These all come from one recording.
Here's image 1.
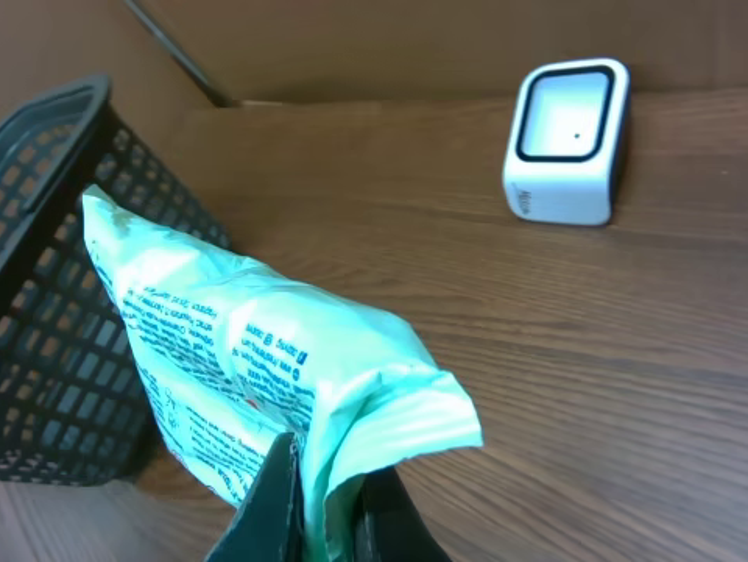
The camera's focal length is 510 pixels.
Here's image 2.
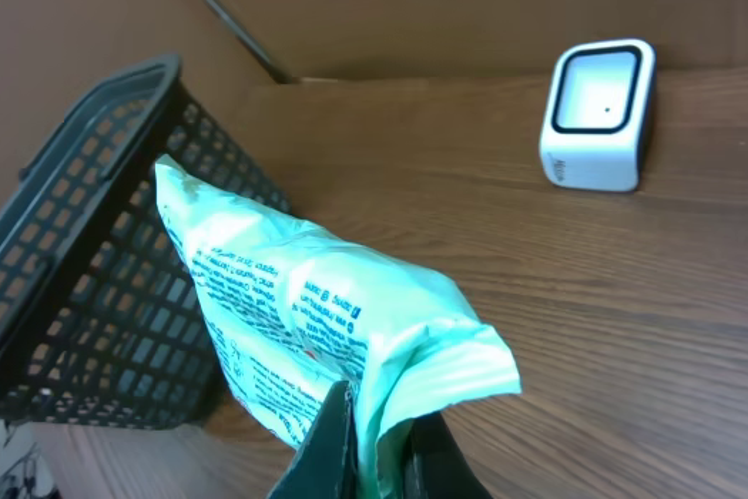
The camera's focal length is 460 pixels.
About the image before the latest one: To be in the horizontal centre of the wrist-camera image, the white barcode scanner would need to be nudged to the left.
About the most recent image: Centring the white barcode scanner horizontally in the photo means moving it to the left.
